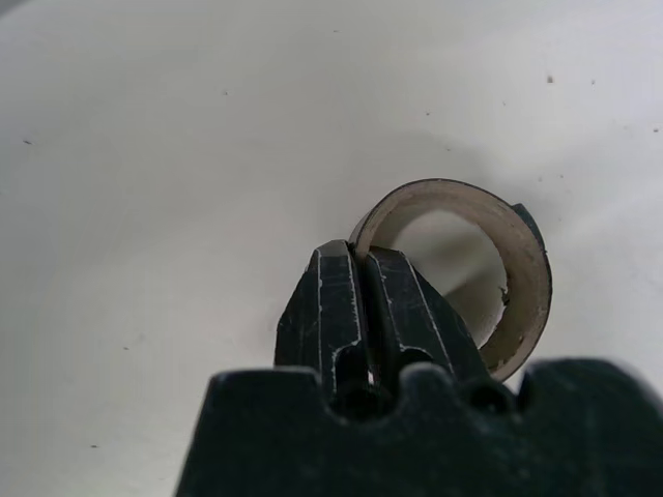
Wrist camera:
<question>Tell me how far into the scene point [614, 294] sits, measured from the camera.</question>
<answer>11.4cm</answer>
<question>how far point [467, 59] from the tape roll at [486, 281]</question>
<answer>6.3cm</answer>
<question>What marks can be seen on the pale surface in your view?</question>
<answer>The pale surface has small dark specks scattered across it.</answer>
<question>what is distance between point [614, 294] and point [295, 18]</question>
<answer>11.8cm</answer>
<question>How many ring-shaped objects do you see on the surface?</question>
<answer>Just one.</answer>
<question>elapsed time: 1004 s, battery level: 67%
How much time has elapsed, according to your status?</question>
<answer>1004 s</answer>
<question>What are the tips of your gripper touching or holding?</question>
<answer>They are at the rim of a ring that looks like a roll of tape, and seem to be gripping its wall.</answer>
